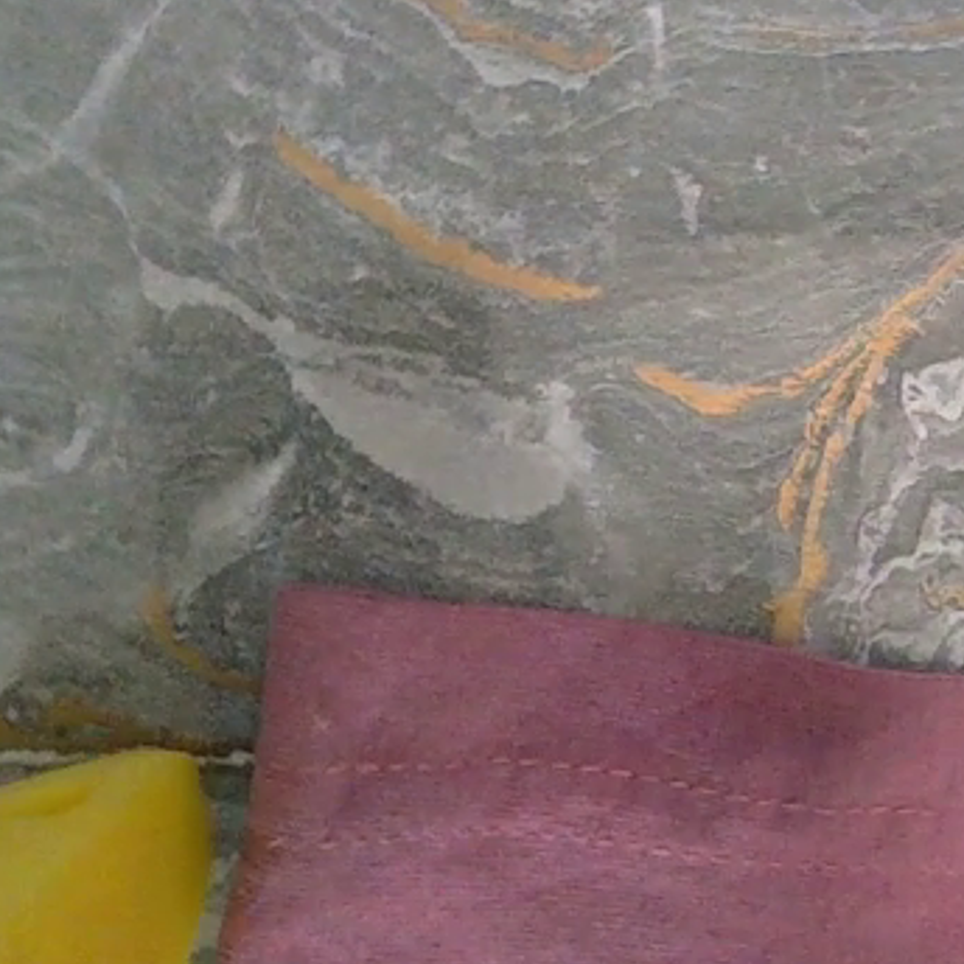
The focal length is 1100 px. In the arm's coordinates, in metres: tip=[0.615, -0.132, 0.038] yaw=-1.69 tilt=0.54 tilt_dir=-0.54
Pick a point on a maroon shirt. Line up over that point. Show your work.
Maroon shirt: at (525, 808)
Going straight down, the gripper lands at: (581, 779)
Gap right in the picture: about -0.006 m
Gap up in the picture: about -0.003 m
Picture right, in the arm's axes = (cos(yaw), sin(yaw)) = (cos(-1.69), sin(-1.69)) = (-0.119, -0.993)
Picture up, in the arm's axes = (-sin(yaw), cos(yaw)) = (0.993, -0.119)
Move = gap right * picture right + gap up * picture up = -0.006 * (-0.119, -0.993) + (-0.003) * (0.993, -0.119) = (-0.002, 0.006) m
Target = tip + move = (0.615, -0.132) + (-0.002, 0.006) = (0.613, -0.126) m
Length of the move = sqrt((-0.002)^2 + 0.006^2) = 0.006 m
Lined up to begin with (within 0.02 m)? 0.006 < 0.02, so yes
